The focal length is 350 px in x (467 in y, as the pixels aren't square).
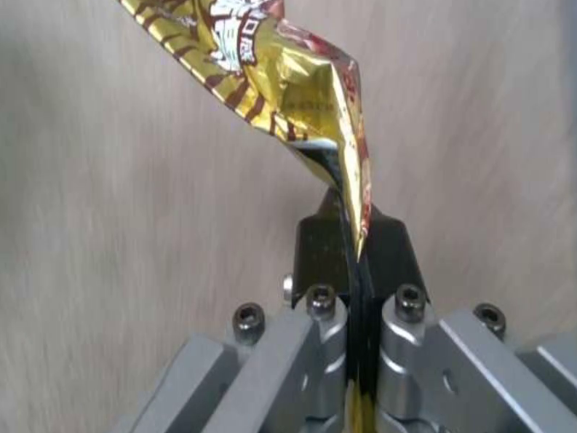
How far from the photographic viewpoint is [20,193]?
24.4 cm

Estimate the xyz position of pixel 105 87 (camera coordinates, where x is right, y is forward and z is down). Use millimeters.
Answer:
(-140, 282, -74)

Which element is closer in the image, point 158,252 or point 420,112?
point 158,252

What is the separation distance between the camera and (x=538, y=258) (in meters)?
0.262

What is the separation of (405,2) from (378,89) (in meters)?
0.100

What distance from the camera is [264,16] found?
135 millimetres

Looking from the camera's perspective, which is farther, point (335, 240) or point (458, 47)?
point (458, 47)

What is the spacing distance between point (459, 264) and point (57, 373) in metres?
0.263

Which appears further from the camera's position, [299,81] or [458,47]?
[458,47]

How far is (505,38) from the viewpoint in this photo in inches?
13.78

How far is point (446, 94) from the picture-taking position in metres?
0.315

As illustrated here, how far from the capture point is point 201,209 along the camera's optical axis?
252mm

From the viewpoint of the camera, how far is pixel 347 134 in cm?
11.8

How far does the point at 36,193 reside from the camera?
245 millimetres

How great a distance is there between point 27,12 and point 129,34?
3.16 inches

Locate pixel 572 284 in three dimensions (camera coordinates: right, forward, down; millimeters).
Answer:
(218, 256, 39)

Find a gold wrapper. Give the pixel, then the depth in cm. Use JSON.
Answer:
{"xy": [268, 57], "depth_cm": 12.6}

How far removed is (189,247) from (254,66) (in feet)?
0.443
